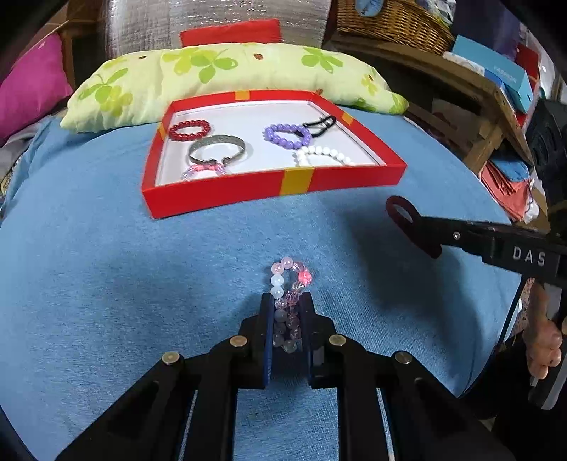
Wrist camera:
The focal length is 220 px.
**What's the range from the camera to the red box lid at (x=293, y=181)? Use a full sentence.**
The red box lid at (x=293, y=181) lies at roughly 176 mm from the camera.

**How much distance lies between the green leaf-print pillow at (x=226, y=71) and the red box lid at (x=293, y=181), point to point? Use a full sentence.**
The distance separating the green leaf-print pillow at (x=226, y=71) and the red box lid at (x=293, y=181) is roughly 302 mm.

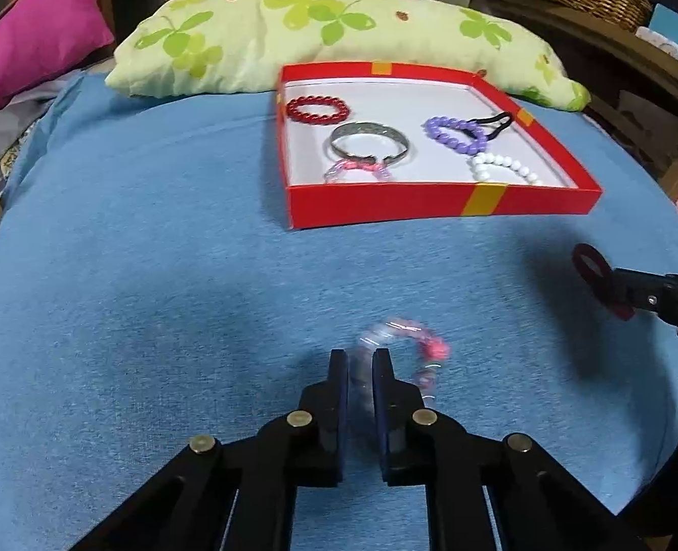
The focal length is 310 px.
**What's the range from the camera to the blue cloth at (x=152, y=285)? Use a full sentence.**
The blue cloth at (x=152, y=285) lies at roughly 159 mm from the camera.

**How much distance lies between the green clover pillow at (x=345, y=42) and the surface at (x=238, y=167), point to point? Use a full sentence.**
The distance separating the green clover pillow at (x=345, y=42) and the surface at (x=238, y=167) is roughly 246 mm.

